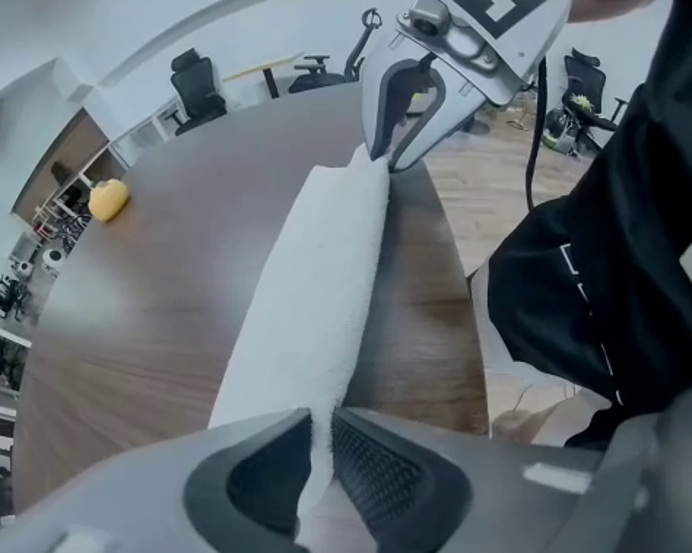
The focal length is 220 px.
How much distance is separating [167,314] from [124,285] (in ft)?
0.401

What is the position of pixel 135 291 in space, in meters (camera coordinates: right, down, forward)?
(-0.257, 0.011, 0.199)

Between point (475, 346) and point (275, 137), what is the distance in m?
0.409

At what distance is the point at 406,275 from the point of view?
16.9 cm

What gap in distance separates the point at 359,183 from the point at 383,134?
50mm

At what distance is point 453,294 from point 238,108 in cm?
312.4

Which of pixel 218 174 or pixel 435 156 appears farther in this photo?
pixel 435 156

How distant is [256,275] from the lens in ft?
0.610

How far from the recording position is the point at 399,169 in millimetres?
196

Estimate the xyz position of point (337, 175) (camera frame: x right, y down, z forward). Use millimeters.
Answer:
(-6, -101, 215)

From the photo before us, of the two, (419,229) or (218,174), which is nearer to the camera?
(419,229)

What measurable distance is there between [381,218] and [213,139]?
0.482m

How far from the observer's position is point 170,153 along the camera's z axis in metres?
0.445

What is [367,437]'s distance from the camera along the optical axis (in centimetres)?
7.6

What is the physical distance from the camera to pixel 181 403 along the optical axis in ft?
0.420

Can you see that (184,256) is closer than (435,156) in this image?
Yes

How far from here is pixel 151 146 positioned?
2.080 meters

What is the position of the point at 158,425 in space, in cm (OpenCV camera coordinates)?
(-15.3, 12.1, 11.7)

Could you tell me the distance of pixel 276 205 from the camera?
23.5cm

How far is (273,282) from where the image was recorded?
0.166 meters

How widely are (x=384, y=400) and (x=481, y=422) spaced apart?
0.207ft

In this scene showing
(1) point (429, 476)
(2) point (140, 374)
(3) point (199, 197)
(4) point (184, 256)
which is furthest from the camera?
(3) point (199, 197)

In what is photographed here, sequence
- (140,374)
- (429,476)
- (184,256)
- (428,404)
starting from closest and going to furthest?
(429,476)
(428,404)
(140,374)
(184,256)
